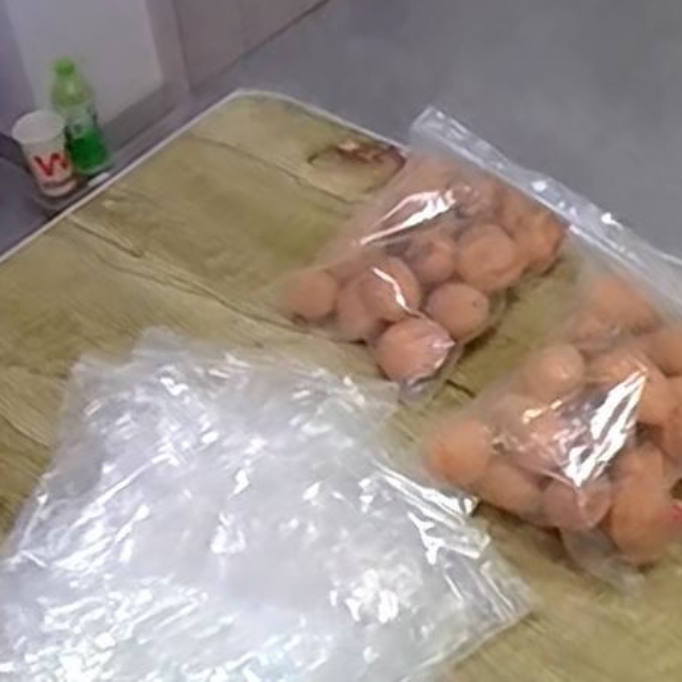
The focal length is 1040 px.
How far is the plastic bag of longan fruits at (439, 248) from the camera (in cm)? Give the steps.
Opposite edges: (540, 175), (379, 373)
Physical size ≈ 15.7 cm
Size in the image = √((540 - 379)² + (373 - 175)²) = 255 px
Distance from the camera = focal length · physical size / size in the image = 1040 · 15.7 / 255 = 64.0 cm
